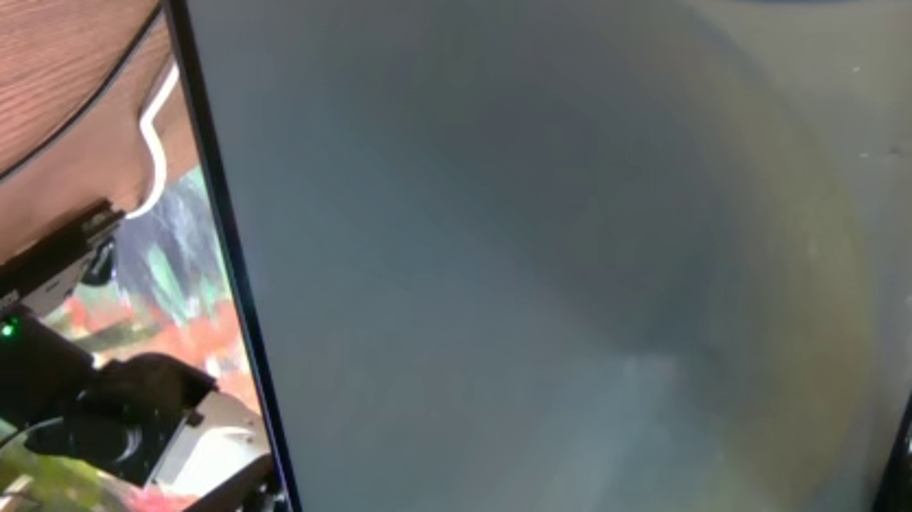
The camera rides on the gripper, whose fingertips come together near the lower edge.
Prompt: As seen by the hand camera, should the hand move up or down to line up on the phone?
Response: up

